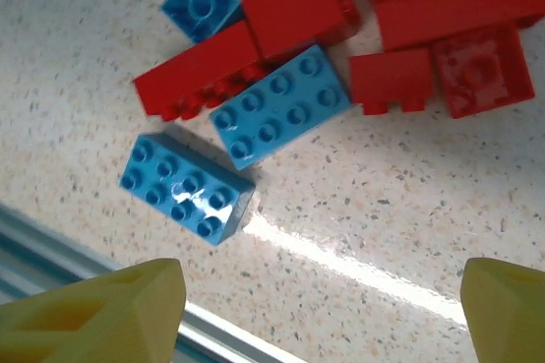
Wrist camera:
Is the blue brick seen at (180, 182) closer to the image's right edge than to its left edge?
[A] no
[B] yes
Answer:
[A]
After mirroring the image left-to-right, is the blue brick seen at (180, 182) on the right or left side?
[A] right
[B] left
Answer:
[A]
